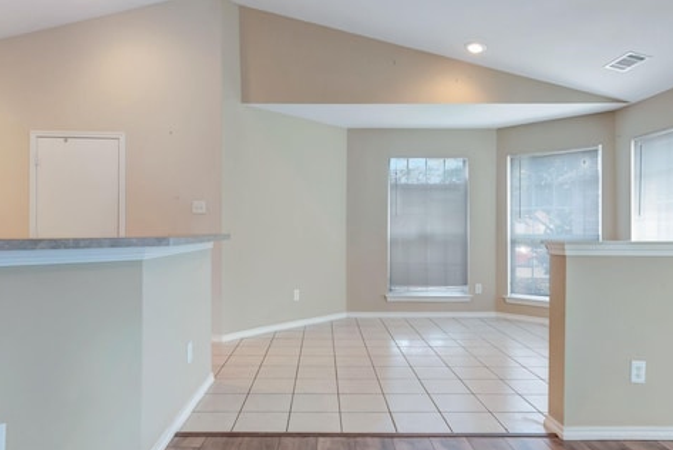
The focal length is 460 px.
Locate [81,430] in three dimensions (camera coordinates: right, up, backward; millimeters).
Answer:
(-1004, -811, -1787)

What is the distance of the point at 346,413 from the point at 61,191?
327 centimetres

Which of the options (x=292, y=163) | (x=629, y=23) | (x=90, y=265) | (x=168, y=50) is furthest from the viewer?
(x=292, y=163)

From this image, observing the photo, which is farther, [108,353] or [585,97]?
[585,97]

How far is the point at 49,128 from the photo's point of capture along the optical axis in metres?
4.19

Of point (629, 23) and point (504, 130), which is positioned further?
point (504, 130)

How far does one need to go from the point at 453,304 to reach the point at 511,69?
2.71 metres

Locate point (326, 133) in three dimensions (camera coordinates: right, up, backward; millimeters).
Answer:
(-117, 1059, -5383)

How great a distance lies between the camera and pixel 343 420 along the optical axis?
2.60 meters

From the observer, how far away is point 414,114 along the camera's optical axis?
4.85m

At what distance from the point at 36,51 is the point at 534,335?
5.48 m

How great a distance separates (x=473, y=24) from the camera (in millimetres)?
3840

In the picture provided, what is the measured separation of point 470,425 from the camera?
2566 millimetres

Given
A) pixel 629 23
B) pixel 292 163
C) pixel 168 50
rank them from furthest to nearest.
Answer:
pixel 292 163 > pixel 168 50 > pixel 629 23

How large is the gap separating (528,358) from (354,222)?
247 centimetres

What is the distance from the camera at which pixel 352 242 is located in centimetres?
560

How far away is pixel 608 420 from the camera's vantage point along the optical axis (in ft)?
7.92

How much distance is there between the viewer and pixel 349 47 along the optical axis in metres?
4.52

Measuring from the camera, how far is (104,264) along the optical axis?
1862 millimetres

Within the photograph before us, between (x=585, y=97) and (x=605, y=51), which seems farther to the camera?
(x=585, y=97)

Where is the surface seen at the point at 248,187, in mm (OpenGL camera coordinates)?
(-882, 374, -4614)

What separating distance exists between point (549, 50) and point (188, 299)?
11.4 feet

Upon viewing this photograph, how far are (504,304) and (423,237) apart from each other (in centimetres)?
124
